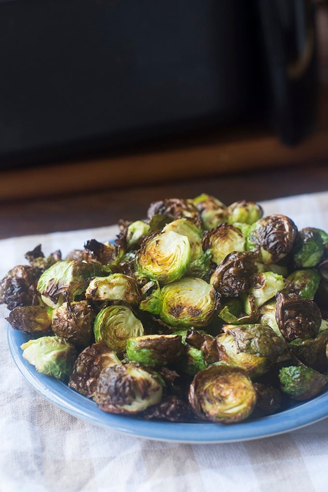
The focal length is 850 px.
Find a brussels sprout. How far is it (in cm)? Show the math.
Position in the image: (184, 302)
Edge pixels: (140, 305), (219, 300)
Apparent span = √((219 − 140)² + (305 − 300)²) = 79 px
Actual span ≈ 3.8 cm
Distance from the camera = focal length × actual span / apparent span = 850 × 3.8 / 79 = 40.9 cm
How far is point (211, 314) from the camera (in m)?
0.407
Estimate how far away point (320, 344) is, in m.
0.399
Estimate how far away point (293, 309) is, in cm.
39.8
